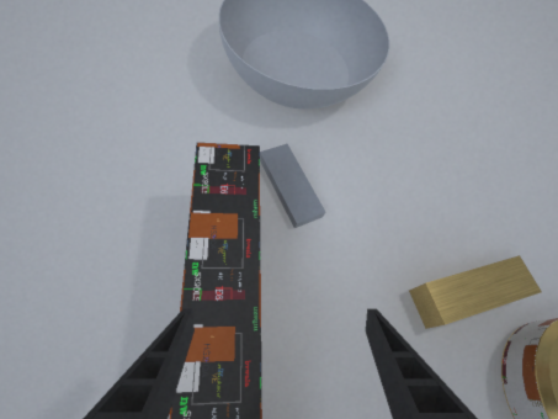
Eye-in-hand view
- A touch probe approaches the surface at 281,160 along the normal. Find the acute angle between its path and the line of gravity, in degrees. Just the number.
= 0
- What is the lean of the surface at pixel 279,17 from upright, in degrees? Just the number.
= 36
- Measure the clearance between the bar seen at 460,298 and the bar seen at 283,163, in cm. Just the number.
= 7.6
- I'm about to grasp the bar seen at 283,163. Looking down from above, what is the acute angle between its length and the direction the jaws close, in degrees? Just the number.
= 65
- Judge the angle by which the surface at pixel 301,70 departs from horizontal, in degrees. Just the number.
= 0
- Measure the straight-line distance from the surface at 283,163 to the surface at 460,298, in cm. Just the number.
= 14.6
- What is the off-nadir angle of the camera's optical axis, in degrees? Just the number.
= 26
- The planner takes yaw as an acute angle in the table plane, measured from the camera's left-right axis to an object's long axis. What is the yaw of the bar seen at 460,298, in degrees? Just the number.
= 16
